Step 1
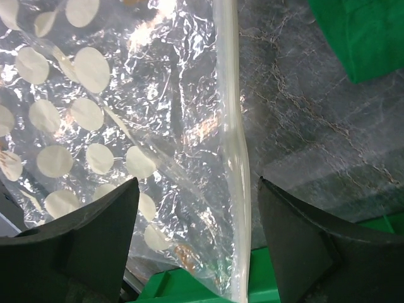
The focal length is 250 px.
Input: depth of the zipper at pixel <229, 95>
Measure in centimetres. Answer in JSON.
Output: {"result_cm": 13.1}
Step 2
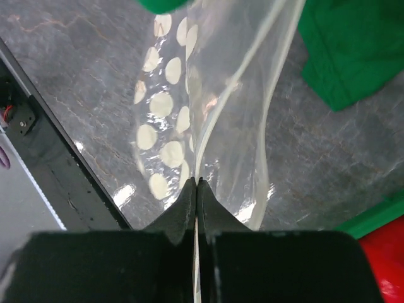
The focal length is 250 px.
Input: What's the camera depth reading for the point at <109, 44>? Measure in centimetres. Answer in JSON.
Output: {"result_cm": 41.2}
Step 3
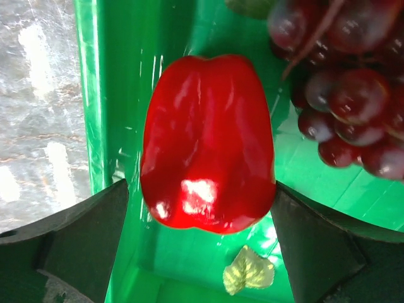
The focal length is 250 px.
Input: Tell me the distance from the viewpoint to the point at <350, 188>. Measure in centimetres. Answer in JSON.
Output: {"result_cm": 19.0}
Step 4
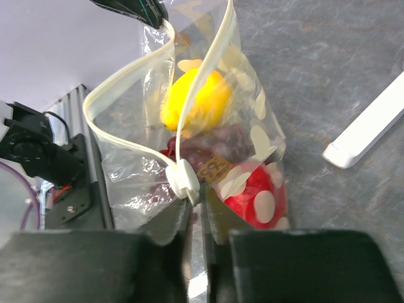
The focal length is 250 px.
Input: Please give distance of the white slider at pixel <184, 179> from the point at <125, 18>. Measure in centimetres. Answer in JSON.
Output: {"result_cm": 62.5}
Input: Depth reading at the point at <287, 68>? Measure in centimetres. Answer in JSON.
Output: {"result_cm": 39.4}
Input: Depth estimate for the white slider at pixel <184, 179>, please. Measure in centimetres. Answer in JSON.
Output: {"result_cm": 12.0}
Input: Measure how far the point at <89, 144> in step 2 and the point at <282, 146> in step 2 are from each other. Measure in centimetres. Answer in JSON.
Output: {"result_cm": 33.6}
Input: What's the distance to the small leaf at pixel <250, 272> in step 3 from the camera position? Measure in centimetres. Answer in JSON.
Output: {"result_cm": 25.7}
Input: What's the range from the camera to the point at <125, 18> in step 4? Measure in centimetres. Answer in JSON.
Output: {"result_cm": 60.9}
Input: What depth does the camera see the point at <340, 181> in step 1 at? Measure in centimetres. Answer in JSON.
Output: {"result_cm": 19.8}
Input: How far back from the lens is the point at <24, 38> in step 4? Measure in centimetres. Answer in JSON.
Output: {"result_cm": 55.7}
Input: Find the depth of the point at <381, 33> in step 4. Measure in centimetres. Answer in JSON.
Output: {"result_cm": 35.4}
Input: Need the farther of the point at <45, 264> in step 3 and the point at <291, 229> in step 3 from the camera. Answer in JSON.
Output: {"result": "point at <291, 229> in step 3"}
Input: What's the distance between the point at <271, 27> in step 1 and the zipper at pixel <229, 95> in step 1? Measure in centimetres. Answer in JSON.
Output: {"result_cm": 6.9}
